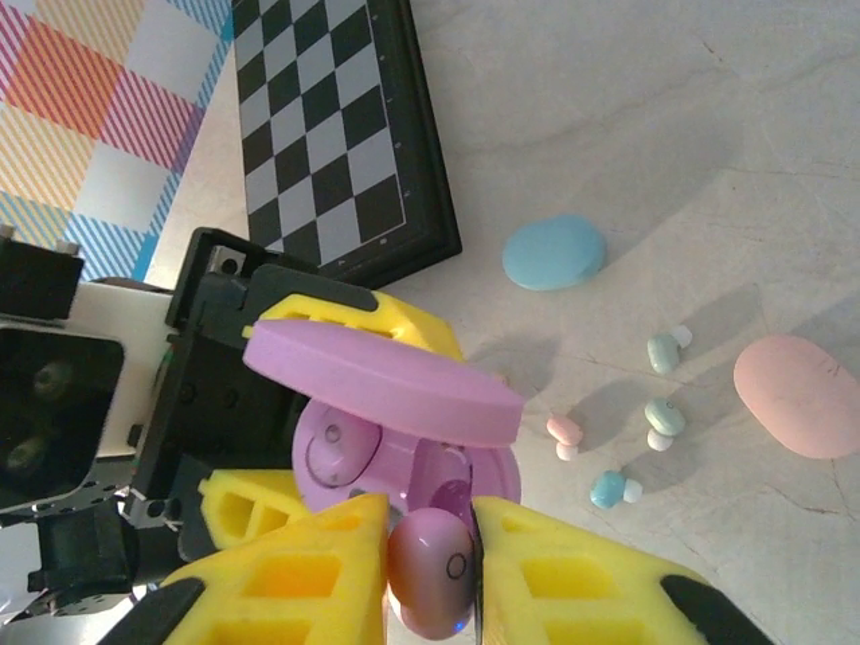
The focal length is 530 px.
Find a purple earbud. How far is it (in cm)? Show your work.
Pixel: (344, 442)
Opposite edges: (314, 437), (368, 464)
Span in pixels = sqrt((368 - 314)**2 + (464 - 437)**2) = 60 px
Actual span ~ 1.5 cm
Depth = focal length * actual span / span in pixels = 530 * 1.5 / 60 = 13.2 cm
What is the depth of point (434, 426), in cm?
9.0
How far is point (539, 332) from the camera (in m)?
0.337
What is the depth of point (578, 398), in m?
0.316
